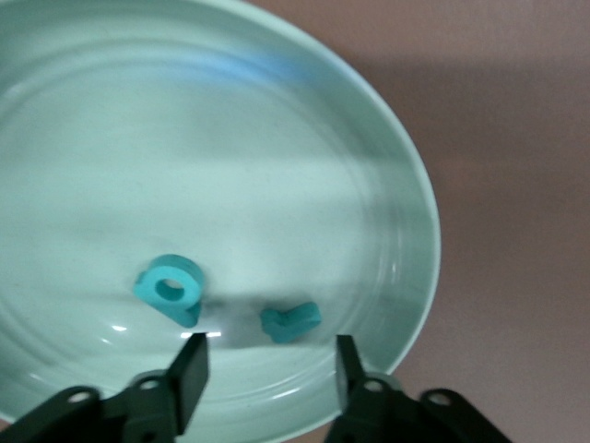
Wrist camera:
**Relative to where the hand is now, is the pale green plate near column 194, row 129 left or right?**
left

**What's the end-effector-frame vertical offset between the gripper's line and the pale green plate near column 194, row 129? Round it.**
up 10 cm

